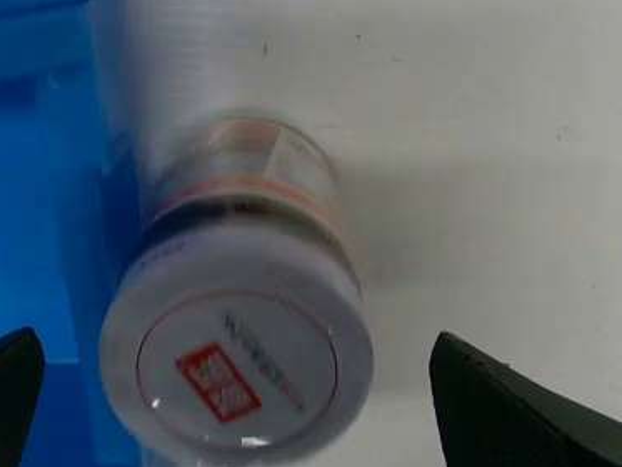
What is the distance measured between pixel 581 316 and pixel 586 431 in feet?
0.585

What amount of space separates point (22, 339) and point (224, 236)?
0.160 ft

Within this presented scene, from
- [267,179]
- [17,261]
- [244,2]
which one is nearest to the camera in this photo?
[267,179]

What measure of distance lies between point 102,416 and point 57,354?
61 millimetres

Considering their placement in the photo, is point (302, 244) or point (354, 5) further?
point (354, 5)

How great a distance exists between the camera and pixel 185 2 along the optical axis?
196mm

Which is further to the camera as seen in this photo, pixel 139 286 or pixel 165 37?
pixel 165 37

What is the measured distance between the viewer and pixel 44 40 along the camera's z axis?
137mm

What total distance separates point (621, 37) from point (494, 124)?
44 millimetres

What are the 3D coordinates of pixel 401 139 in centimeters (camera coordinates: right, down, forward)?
(2.9, -3.1, 21.9)

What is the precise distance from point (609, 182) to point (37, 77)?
18.6 centimetres

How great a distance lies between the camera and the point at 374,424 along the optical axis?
0.900 ft

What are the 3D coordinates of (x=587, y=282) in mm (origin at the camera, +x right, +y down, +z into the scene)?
(102, 19, 249)

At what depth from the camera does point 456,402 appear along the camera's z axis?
0.427ft

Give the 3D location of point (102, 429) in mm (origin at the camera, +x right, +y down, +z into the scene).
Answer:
(-65, 61, 195)

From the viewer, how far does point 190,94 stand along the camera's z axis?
20.8cm

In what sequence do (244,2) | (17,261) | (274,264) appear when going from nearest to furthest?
1. (274,264)
2. (244,2)
3. (17,261)

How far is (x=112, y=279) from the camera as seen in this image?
6.77 inches

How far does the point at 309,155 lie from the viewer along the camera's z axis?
205 millimetres

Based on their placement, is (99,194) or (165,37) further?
(165,37)

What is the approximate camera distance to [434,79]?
0.211 metres

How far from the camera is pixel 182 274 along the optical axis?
0.432 ft

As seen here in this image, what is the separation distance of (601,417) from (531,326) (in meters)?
0.168
